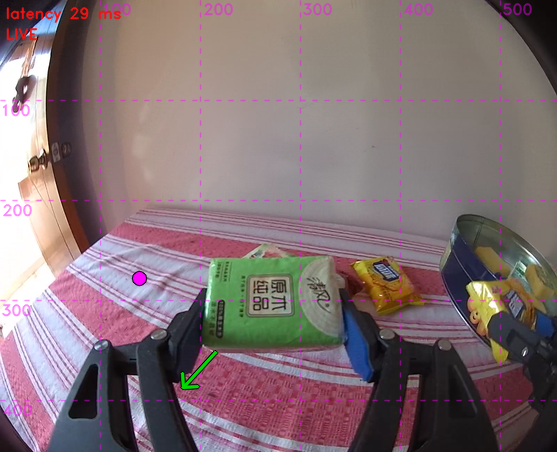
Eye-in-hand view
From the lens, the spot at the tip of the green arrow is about 4.9 inches away.
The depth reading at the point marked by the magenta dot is 9.2 inches.
